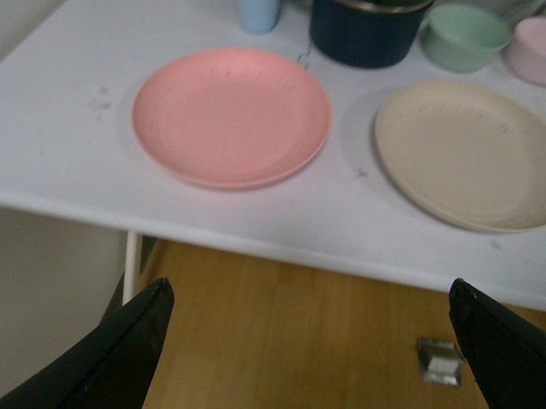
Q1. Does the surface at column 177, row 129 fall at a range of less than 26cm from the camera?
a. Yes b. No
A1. b. No

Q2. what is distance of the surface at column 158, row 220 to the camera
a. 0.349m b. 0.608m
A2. a. 0.349m

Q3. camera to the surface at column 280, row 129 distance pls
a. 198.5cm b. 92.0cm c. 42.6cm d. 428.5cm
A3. c. 42.6cm

